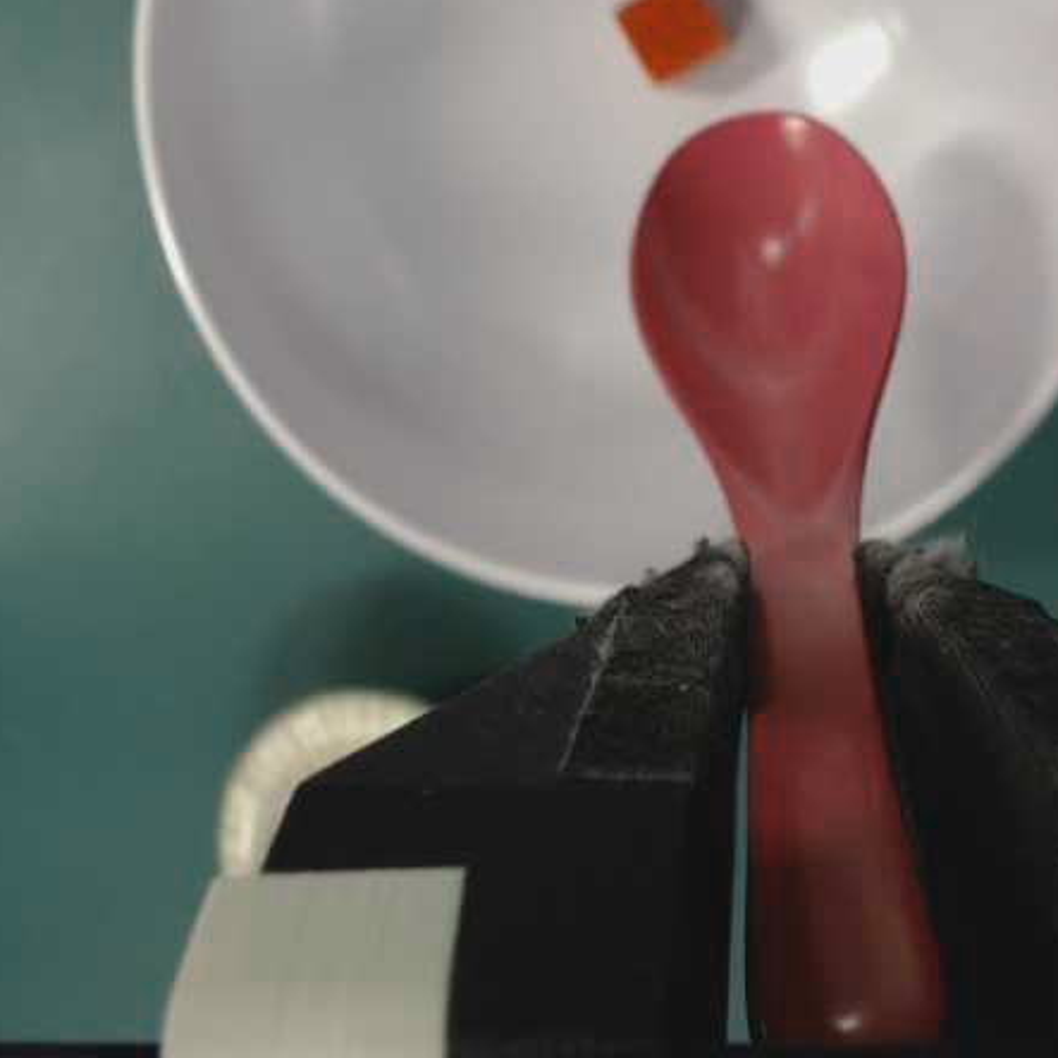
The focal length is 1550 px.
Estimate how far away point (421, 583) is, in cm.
30.8
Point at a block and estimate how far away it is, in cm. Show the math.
Pixel: (667, 25)
Edges: (636, 49), (708, 3)
Size in the image = sqrt((708 - 636)**2 + (49 - 3)**2) = 85 px
Real size ~ 1.4 cm
Depth = focal length * real size / size in the image = 1550 * 1.4 / 85 = 25.5 cm
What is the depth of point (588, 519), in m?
0.24
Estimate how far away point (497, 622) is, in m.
0.31
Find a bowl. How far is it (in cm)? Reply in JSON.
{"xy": [378, 342], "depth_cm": 25.7}
